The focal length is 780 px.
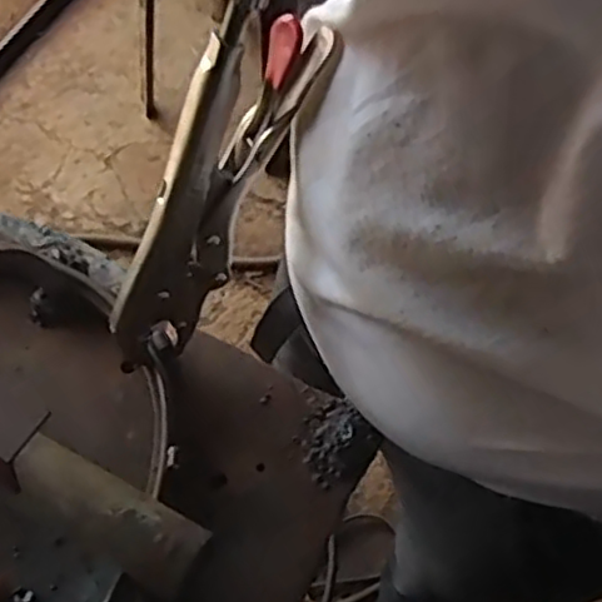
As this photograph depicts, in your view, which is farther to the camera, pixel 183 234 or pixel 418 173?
pixel 183 234

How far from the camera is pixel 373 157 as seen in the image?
0.904 ft

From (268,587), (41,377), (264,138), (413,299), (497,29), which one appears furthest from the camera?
(41,377)

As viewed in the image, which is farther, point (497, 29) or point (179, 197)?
point (179, 197)

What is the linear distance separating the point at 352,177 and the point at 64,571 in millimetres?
221

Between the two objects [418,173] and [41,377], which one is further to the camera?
[41,377]

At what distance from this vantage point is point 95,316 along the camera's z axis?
1.364ft

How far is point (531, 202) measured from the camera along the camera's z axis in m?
0.24

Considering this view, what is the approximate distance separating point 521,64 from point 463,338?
0.271 ft

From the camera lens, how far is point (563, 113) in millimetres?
235

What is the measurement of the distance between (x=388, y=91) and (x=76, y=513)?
8.02 inches

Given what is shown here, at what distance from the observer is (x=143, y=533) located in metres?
0.31

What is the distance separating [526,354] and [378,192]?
2.92 inches

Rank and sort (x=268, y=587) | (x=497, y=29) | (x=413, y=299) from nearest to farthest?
1. (x=497, y=29)
2. (x=413, y=299)
3. (x=268, y=587)

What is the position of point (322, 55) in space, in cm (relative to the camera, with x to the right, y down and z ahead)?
(0.8, -8.8, 30.4)

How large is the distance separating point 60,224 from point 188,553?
1255mm

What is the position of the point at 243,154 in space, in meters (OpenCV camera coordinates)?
(-0.023, -0.057, 0.325)

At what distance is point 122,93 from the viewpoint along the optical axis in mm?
1605

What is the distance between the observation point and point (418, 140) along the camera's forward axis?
0.863ft

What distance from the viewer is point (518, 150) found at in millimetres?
244

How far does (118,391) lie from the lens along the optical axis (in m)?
0.40

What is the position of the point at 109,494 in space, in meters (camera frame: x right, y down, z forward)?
(-0.082, 0.083, 0.325)

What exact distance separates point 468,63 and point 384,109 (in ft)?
0.11
